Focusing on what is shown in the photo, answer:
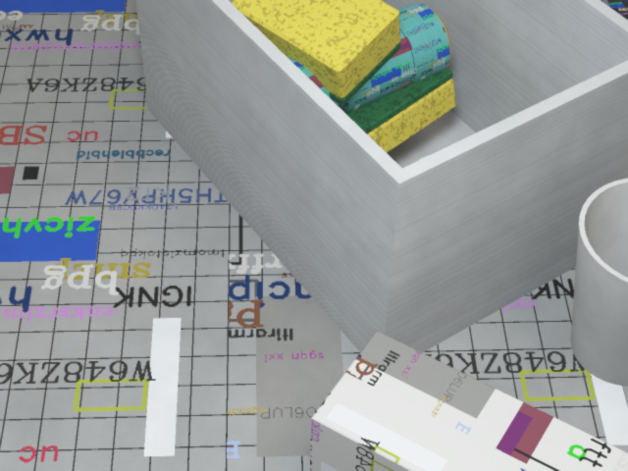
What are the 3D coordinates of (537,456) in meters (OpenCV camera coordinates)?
(0.118, 0.117, 0.630)

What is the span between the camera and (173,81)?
844 millimetres

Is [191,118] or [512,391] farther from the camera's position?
[191,118]

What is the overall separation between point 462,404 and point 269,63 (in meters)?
0.225

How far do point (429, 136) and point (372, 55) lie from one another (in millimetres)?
142

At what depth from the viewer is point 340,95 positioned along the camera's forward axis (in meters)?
0.767

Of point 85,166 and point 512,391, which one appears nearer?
point 512,391

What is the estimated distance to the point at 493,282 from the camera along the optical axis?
2.481 ft

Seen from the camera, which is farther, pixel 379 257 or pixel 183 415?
pixel 183 415

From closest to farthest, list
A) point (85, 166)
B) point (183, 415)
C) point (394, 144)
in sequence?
1. point (183, 415)
2. point (394, 144)
3. point (85, 166)

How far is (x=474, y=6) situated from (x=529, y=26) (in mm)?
57

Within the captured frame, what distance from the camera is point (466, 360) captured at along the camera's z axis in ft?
2.486

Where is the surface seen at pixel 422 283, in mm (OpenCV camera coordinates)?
(64, 28, 704)

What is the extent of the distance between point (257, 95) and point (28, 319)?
210mm

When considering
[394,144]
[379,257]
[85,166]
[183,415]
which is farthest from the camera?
[85,166]

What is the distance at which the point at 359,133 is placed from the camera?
0.649 metres

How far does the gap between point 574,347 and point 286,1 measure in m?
0.290

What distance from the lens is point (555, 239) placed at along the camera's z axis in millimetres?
770

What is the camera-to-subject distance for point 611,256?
75.4 centimetres

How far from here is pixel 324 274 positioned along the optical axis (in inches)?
29.82

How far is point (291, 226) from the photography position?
0.770m

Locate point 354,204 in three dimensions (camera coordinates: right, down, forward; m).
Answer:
(0.023, -0.018, 0.679)

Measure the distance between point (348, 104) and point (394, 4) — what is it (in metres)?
0.164
